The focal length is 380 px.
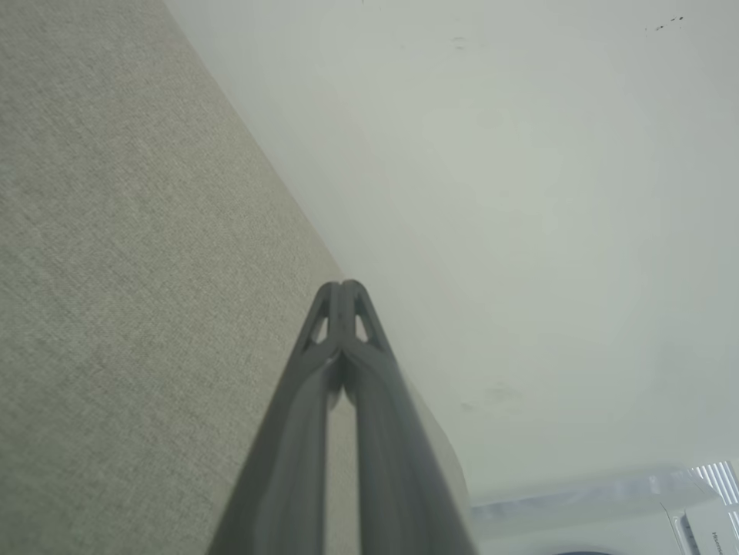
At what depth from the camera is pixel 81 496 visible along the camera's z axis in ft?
0.455

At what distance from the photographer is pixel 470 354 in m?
0.811

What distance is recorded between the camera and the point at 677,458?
978 mm

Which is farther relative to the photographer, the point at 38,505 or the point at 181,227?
the point at 181,227

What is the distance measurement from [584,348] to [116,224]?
0.845m

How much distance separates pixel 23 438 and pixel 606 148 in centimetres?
69.2

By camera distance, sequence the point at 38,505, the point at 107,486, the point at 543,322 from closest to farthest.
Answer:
1. the point at 38,505
2. the point at 107,486
3. the point at 543,322

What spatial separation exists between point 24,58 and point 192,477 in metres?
0.222

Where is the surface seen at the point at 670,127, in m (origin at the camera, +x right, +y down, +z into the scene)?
(0.440, -0.219, 0.540)

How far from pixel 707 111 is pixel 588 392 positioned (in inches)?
23.56

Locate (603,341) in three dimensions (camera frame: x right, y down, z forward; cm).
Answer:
(47.5, 12.8, 77.3)

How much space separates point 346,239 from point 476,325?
31.7 cm

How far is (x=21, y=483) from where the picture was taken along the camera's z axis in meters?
0.124

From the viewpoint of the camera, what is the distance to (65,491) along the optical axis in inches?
5.30

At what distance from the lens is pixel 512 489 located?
1097mm

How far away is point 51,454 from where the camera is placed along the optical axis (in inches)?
5.30

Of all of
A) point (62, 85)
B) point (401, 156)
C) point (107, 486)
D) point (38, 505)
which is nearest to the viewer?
point (38, 505)

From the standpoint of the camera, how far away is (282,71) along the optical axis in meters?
0.518

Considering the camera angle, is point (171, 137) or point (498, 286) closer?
point (171, 137)

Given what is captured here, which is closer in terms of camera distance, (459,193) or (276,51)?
(276,51)

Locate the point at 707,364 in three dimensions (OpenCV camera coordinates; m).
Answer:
(0.714, 0.185, 0.796)

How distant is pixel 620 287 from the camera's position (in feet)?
2.292

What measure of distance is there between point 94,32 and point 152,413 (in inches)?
9.17
